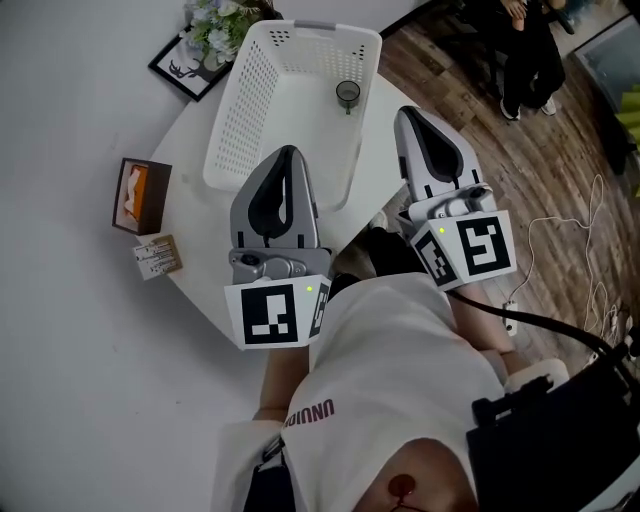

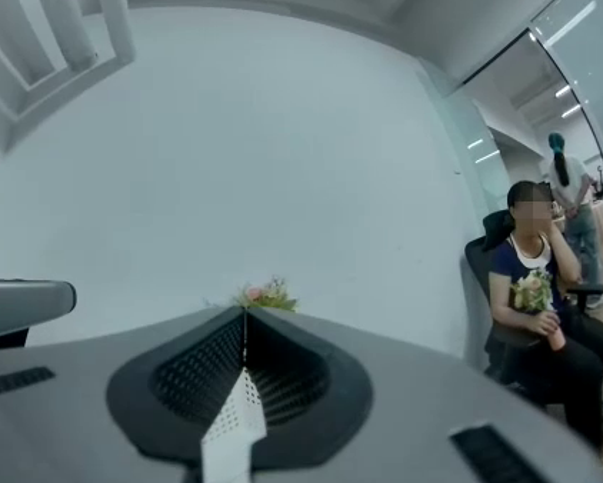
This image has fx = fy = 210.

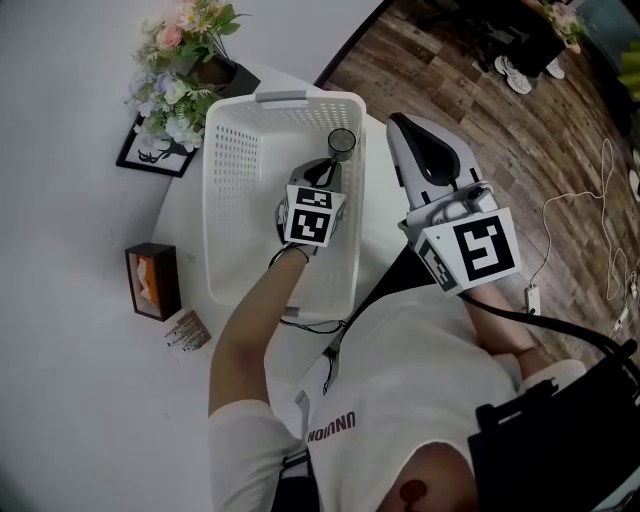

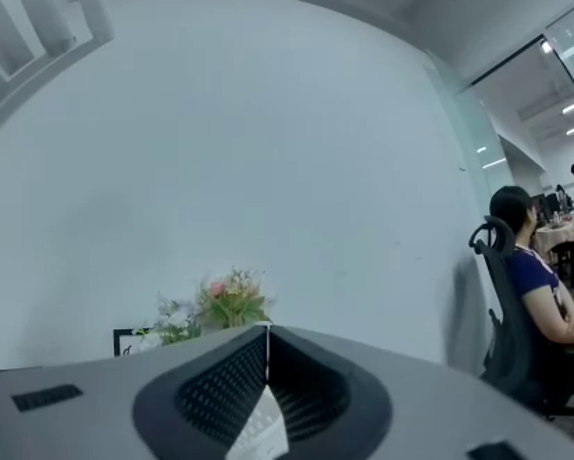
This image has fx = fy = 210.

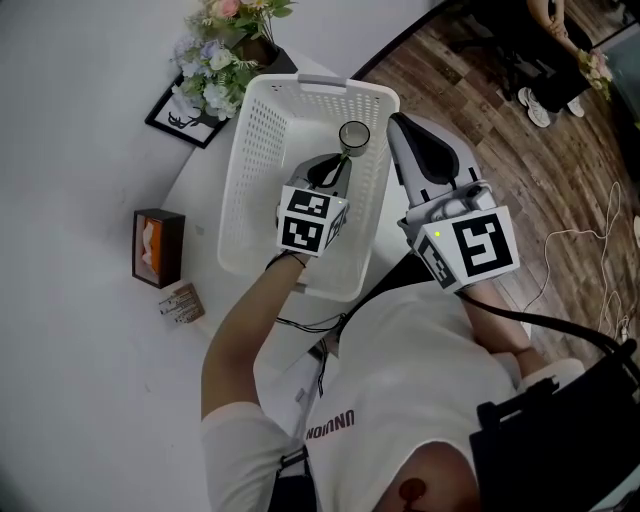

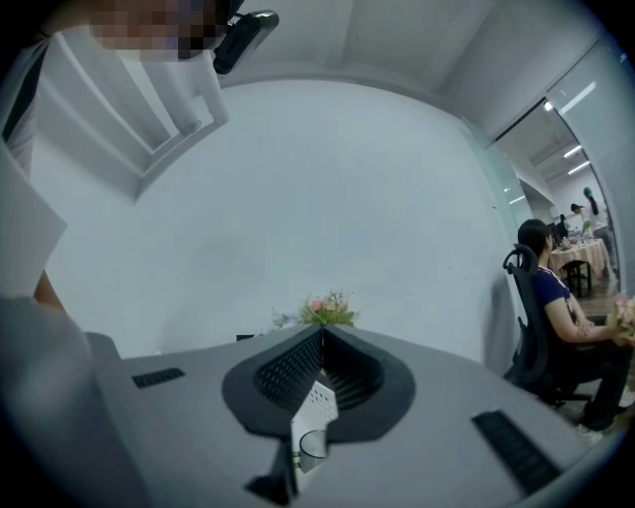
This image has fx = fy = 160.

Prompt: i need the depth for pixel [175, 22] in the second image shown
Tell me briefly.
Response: 53 centimeters.

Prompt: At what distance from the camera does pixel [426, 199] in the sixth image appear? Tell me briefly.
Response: Depth: 61 centimeters.

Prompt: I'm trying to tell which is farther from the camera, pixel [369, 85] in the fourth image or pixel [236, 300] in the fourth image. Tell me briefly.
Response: It would be pixel [369, 85] in the fourth image.

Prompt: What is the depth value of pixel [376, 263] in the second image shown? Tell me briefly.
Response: The camera is 81 centimeters from pixel [376, 263] in the second image shown.

